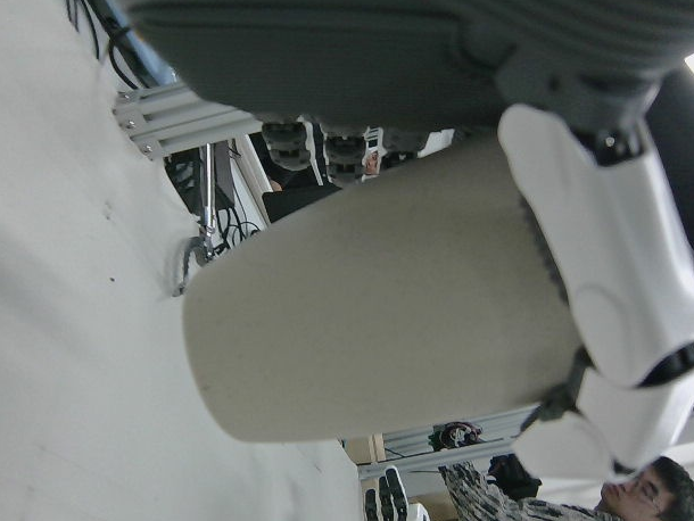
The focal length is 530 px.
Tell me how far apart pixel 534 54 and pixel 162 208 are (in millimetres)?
547

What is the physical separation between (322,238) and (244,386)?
4.2cm

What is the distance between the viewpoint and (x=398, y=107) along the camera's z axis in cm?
9.0

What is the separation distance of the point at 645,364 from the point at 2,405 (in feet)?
1.11

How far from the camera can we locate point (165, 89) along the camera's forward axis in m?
0.51

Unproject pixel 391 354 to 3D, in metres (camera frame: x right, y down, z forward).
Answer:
(0.010, 0.020, 0.114)

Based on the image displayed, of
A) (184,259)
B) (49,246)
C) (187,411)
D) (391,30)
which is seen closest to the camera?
(391,30)

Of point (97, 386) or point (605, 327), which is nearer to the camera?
point (605, 327)

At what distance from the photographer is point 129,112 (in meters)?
0.50

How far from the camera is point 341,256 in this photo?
0.393 feet

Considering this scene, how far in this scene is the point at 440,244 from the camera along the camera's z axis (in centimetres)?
11.0

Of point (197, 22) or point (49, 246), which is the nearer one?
point (197, 22)

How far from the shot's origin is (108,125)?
0.49 meters

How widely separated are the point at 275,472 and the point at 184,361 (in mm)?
298

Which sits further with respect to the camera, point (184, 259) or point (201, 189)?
point (201, 189)

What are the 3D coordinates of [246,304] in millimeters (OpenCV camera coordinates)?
(-25, 11, 129)

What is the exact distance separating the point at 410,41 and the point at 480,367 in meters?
0.07

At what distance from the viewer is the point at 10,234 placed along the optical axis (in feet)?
1.10

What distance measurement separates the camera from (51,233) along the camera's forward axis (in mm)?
377

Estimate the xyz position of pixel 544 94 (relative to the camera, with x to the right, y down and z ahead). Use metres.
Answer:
(0.027, -0.023, 0.072)

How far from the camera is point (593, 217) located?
0.07 m

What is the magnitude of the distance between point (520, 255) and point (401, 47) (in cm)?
4.9

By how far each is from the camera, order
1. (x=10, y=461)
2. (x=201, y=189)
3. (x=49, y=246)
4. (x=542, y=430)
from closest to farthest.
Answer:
(x=542, y=430), (x=10, y=461), (x=49, y=246), (x=201, y=189)
